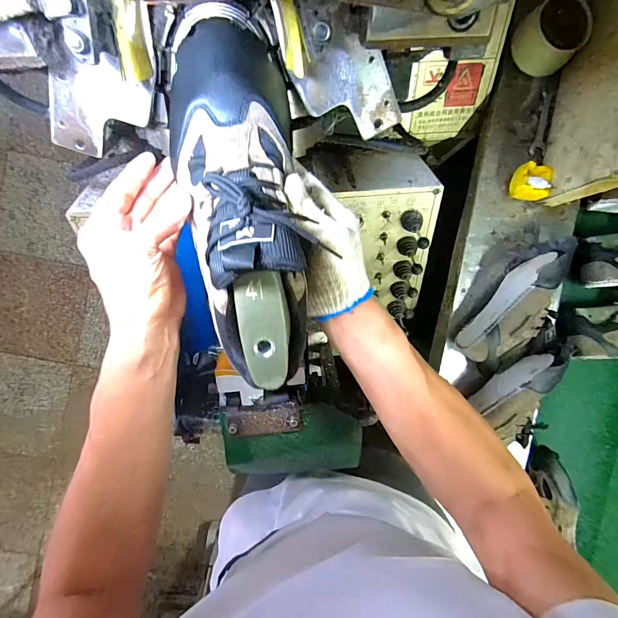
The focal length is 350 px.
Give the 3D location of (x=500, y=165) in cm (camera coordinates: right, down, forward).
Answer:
(40.7, -30.6, 72.6)

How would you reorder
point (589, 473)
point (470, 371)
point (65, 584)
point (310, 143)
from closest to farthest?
point (65, 584) < point (310, 143) < point (470, 371) < point (589, 473)

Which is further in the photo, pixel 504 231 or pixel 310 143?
pixel 504 231

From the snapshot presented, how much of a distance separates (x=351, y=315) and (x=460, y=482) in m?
0.185

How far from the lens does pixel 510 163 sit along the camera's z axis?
725 mm

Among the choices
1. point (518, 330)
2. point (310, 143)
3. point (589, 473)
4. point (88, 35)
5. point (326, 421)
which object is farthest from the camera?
point (589, 473)

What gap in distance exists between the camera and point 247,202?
9.52 inches

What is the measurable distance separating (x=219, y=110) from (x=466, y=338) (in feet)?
2.040

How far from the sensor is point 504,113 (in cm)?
71.7

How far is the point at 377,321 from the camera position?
335 mm

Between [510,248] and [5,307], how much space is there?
5.551 feet

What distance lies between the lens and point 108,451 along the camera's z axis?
30.9 centimetres

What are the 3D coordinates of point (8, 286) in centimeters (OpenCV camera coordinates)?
(-111.3, -9.0, 134.4)

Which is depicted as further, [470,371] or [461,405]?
[470,371]

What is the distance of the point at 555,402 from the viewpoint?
2.778 feet

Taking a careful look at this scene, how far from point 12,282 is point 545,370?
169.7 cm

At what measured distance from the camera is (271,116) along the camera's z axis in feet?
0.969

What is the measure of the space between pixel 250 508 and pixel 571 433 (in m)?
0.785

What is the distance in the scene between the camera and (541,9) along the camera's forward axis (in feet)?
2.050

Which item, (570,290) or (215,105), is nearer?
(215,105)

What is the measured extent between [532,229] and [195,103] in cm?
72.4

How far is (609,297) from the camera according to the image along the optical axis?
76.1 cm

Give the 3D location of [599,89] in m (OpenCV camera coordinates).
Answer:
(0.513, -0.389, 0.590)
